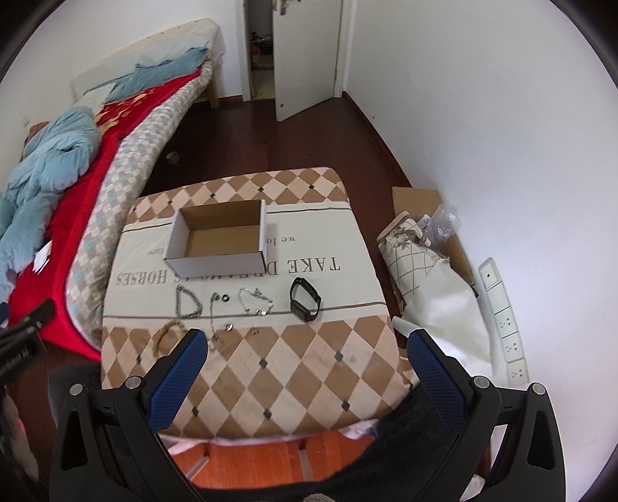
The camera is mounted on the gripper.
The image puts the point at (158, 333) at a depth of 36 cm.
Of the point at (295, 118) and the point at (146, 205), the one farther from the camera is the point at (295, 118).
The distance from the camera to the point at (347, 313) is 40 cm.
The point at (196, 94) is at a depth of 110 cm.
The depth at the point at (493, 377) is 57 cm.
